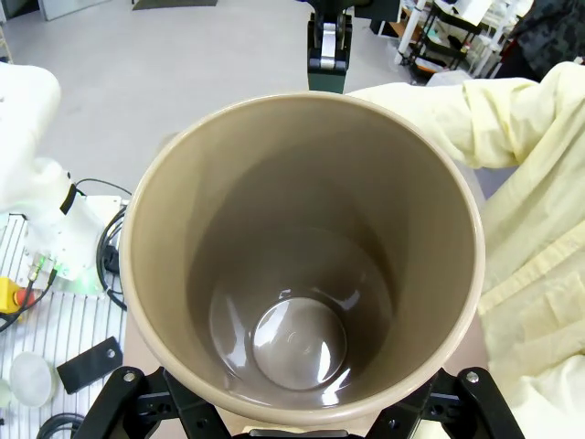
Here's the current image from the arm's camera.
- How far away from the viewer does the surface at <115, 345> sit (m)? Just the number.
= 0.54
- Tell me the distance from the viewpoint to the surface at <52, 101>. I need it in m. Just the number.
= 0.40
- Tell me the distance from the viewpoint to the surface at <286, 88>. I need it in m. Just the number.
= 2.08
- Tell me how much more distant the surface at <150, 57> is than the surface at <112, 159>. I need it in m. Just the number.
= 0.51
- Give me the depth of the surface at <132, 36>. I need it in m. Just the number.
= 2.27
